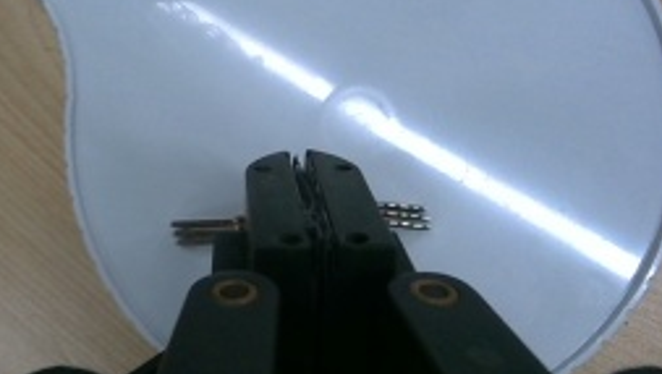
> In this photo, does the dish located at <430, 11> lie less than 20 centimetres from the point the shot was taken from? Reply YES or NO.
YES.
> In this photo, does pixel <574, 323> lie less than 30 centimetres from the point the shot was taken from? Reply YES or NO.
YES.
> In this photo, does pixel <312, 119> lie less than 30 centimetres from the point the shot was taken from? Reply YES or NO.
YES.
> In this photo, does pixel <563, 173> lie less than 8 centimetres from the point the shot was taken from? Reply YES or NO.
NO.
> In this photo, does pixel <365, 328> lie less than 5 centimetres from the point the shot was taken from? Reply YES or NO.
NO.
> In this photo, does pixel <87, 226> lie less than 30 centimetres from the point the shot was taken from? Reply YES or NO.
YES.
